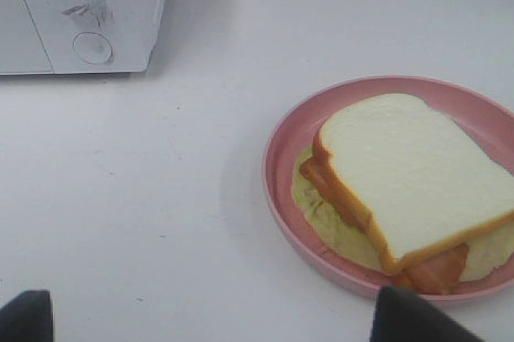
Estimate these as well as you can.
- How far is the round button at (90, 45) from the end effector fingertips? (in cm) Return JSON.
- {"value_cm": 43.4}
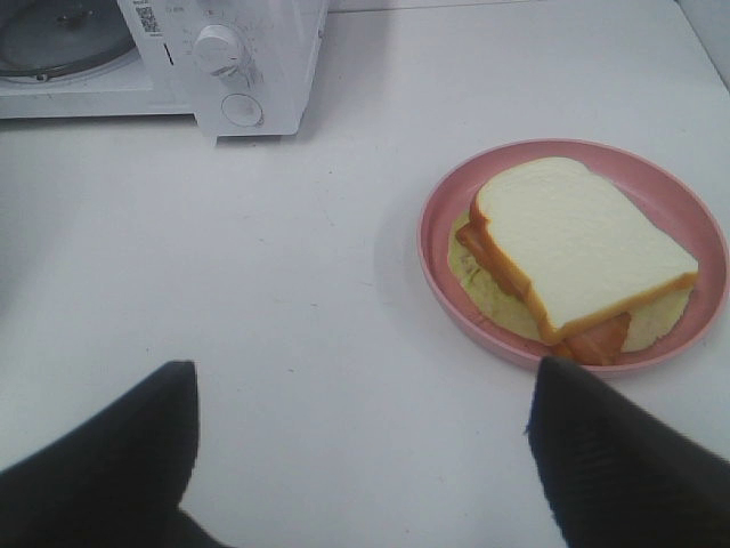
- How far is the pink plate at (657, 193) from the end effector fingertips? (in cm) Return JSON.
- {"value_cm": 39.8}
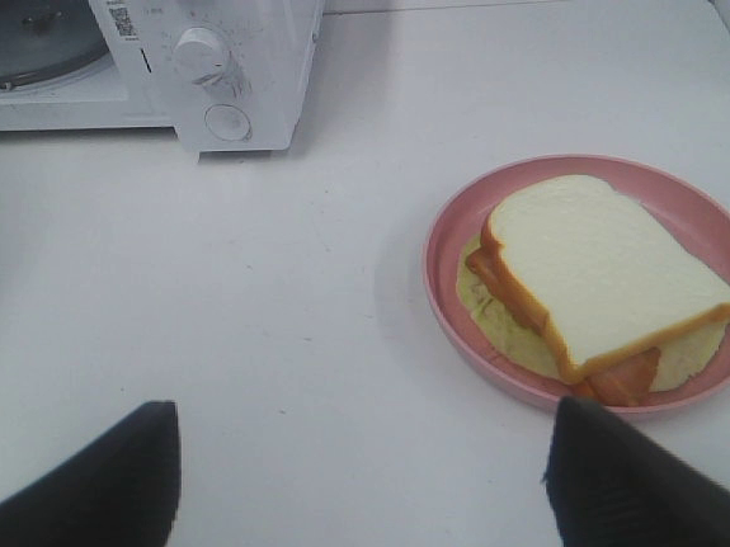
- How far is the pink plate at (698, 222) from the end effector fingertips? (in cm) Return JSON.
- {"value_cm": 39.5}
